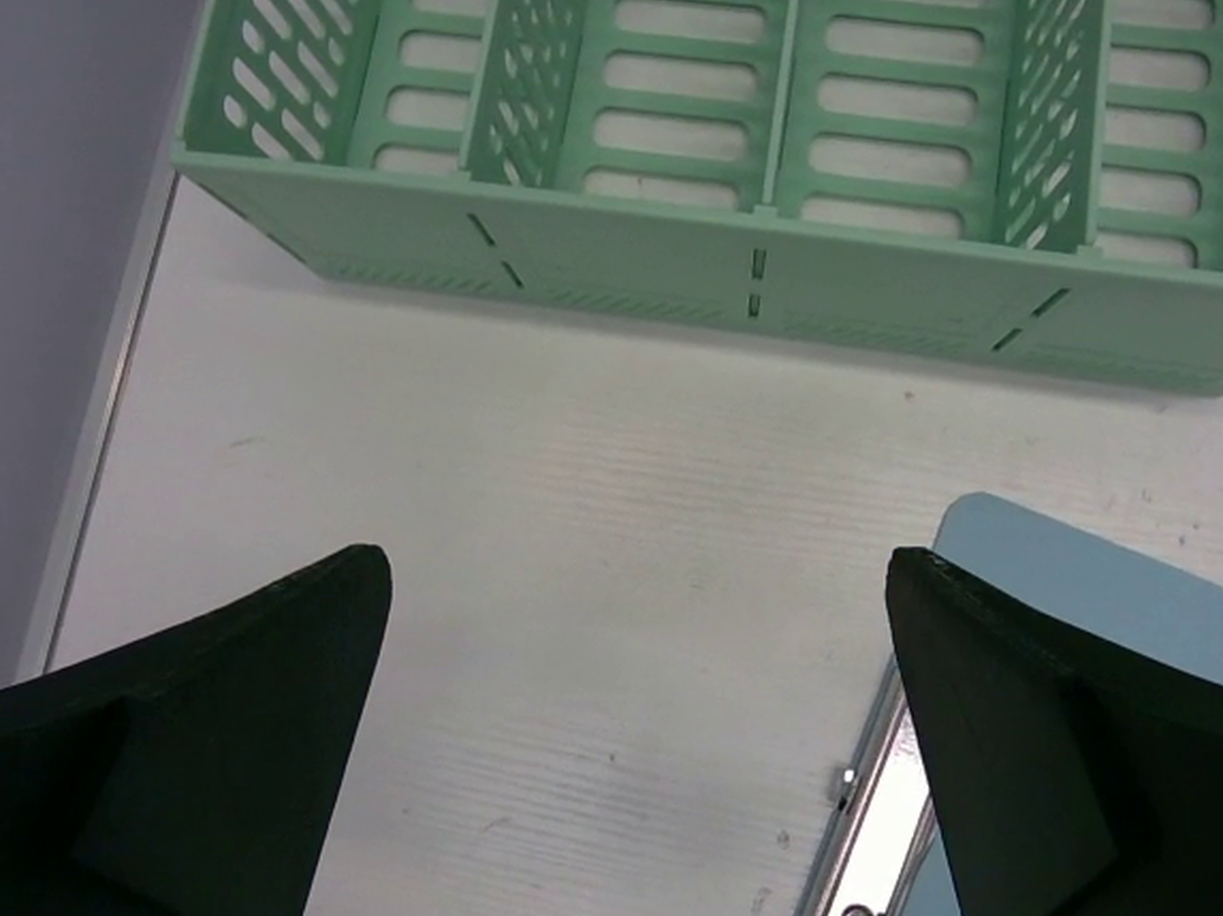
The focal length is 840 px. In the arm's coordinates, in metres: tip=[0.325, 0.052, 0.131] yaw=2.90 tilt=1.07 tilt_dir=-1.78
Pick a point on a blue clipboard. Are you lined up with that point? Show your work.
Blue clipboard: pixel (1076, 577)
Spot straight below the gripper: (679, 592)
Gap right in the image ~ 0.132 m
Gap up in the image ~ 0.003 m
Image right, in the arm's axes = (cos(yaw), sin(yaw)) = (cos(2.90), sin(2.90)) = (-0.971, 0.239)
Image up, in the arm's axes = (-sin(yaw), cos(yaw)) = (-0.239, -0.971)
Move = gap right * image right + gap up * image up = 0.132 * (-0.971, 0.239) + 0.003 * (-0.239, -0.971) = (-0.129, 0.029) m
Goal = tip + move = (0.325, 0.052) + (-0.129, 0.029) = (0.196, 0.081) m
Distance to move = sqrt((-0.129)**2 + 0.029**2) = 0.132 m
Lined up (within 0.02 m)? 0.132 >= 0.02, so no
